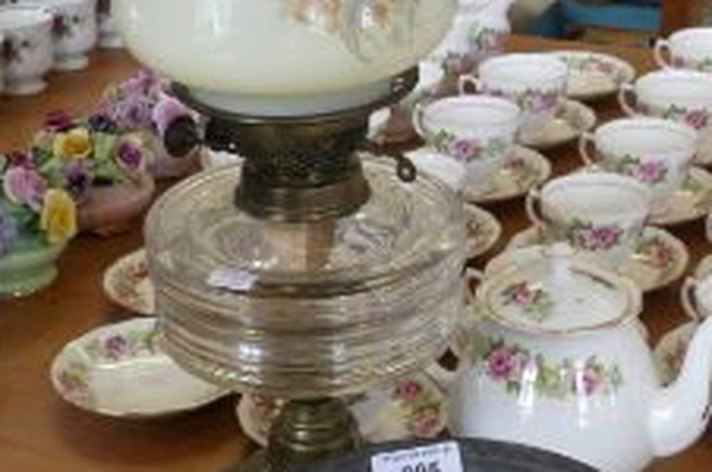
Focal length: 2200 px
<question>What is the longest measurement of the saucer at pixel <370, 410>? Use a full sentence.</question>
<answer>The object referred to as the saucer at pixel <370, 410> is roughly 13 centimetres long.</answer>
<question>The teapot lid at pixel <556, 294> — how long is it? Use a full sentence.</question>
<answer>Taking its longest dimension, the teapot lid at pixel <556, 294> measures about 9 centimetres.</answer>
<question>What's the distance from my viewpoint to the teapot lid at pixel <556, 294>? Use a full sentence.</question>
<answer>The depth of the teapot lid at pixel <556, 294> is 127 centimetres.</answer>
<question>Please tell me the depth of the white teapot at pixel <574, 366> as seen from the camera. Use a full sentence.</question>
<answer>From the lens, the white teapot at pixel <574, 366> is about 123 centimetres away.</answer>
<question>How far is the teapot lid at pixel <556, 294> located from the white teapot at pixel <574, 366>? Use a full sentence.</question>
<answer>The real-world distance between the teapot lid at pixel <556, 294> and the white teapot at pixel <574, 366> is approximately 5 centimetres.</answer>
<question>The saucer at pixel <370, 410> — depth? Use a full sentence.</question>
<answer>The saucer at pixel <370, 410> lies at roughly 133 centimetres from the camera.</answer>
